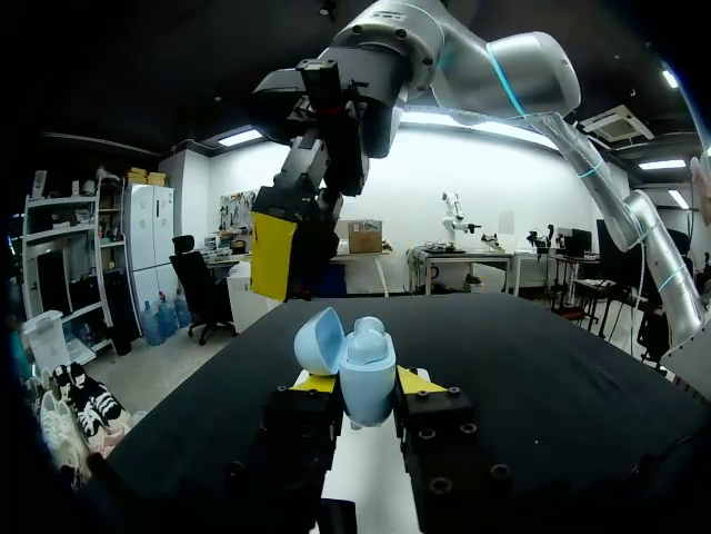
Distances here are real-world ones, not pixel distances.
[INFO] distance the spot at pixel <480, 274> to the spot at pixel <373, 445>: 3.22 metres
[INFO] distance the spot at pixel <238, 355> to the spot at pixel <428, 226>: 2.95 metres
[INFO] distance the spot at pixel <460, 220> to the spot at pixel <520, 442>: 2.72 metres
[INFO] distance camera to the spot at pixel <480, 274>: 3.00 metres
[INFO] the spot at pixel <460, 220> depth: 2.56 metres
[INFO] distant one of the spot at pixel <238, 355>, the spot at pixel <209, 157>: the spot at pixel <209, 157>
